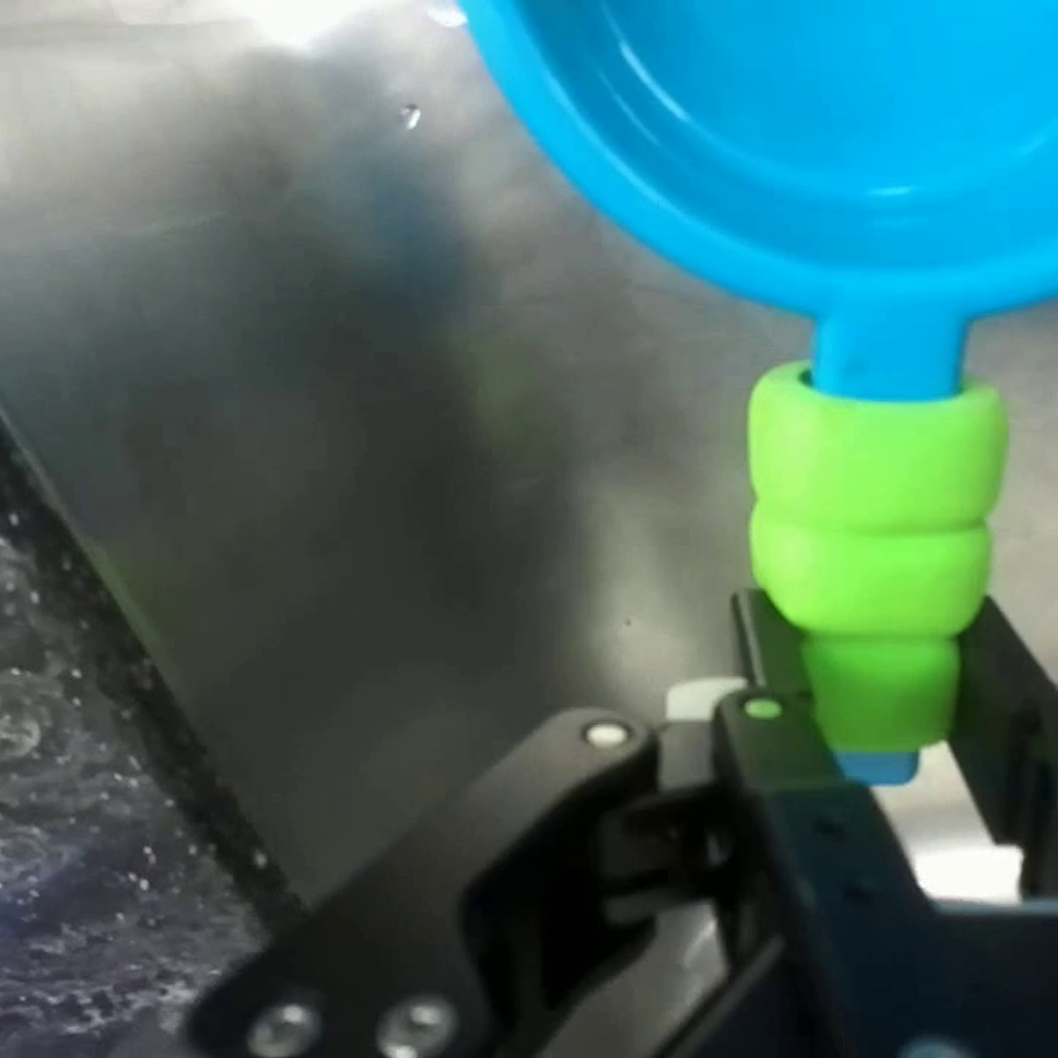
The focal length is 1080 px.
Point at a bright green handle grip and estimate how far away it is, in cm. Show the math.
Position in the image: (873, 472)
Endpoints: (753, 550), (990, 577)
Span in the image = sqrt((990 - 753)^2 + (577 - 550)^2) = 239 px
Physical span ≈ 3.4 cm
Distance = focal length * physical span / span in the image = 1080 * 3.4 / 239 = 15.4 cm
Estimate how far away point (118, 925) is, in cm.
18.4
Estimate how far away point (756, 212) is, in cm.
14.5
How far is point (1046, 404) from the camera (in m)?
0.251
